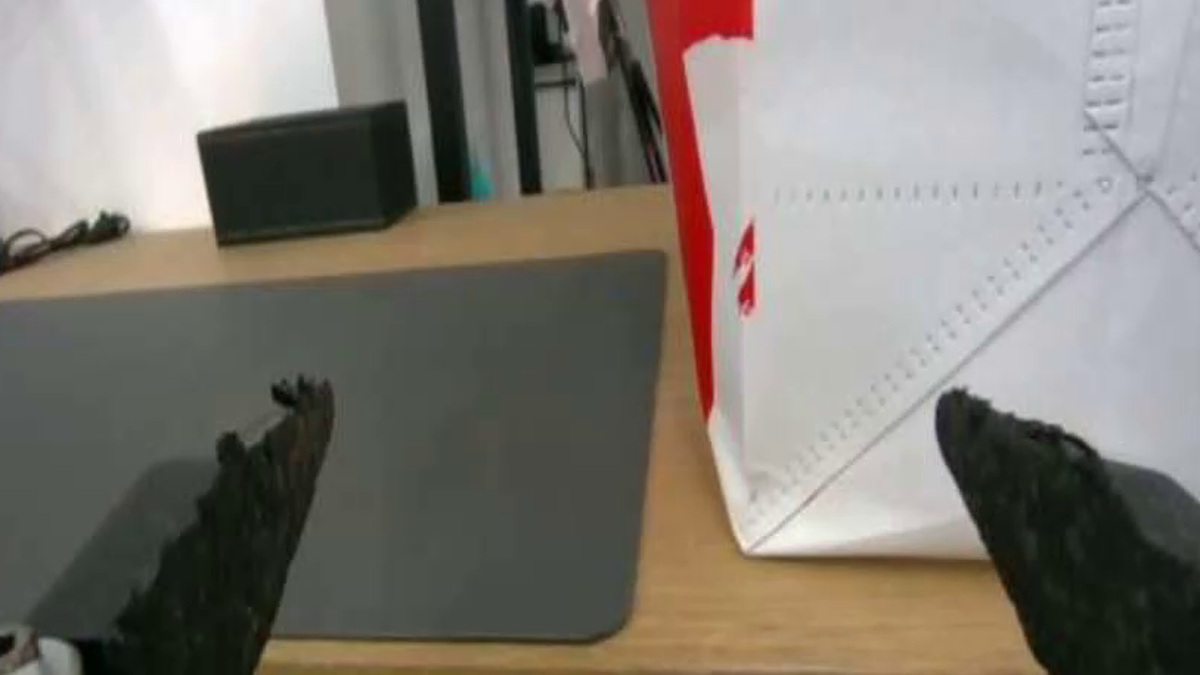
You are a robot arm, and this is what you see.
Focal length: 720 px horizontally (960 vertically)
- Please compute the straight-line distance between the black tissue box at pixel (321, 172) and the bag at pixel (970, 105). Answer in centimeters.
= 70.6
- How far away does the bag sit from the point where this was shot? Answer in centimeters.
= 19.9
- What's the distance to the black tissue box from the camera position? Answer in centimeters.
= 77.8
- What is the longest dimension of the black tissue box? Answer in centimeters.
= 22.6
